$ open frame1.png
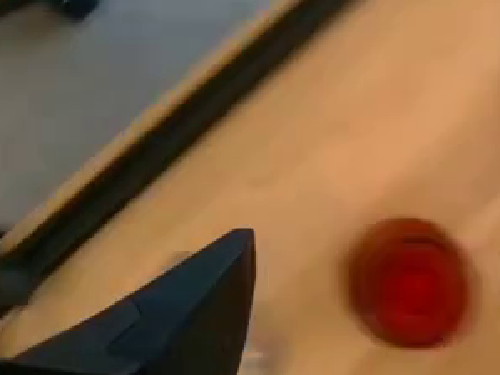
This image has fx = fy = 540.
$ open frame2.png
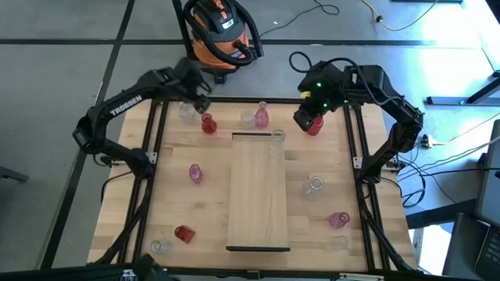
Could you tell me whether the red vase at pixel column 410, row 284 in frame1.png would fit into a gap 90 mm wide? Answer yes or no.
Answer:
yes
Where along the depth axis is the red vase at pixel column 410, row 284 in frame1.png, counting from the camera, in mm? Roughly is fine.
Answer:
roughly 283 mm
